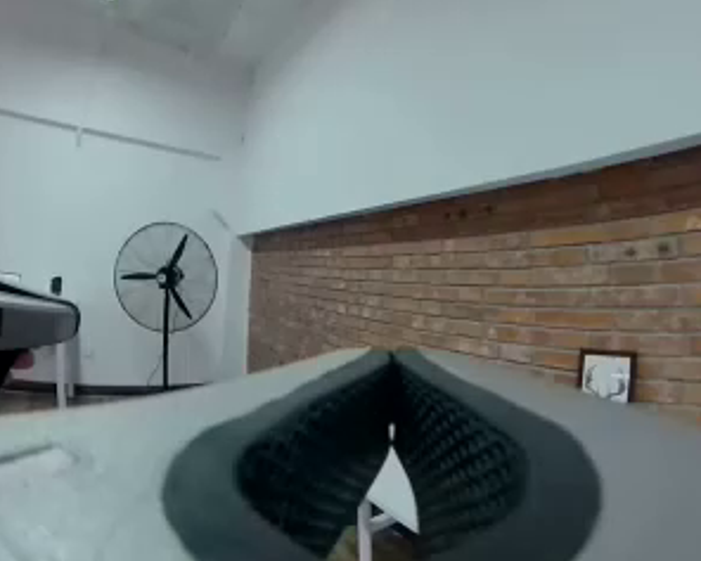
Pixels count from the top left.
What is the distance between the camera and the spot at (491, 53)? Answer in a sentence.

The camera is 91 cm from the spot at (491, 53).

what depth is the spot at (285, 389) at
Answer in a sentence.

The spot at (285, 389) sits about 9 cm away.

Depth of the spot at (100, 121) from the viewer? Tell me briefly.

Estimated at 268 cm.

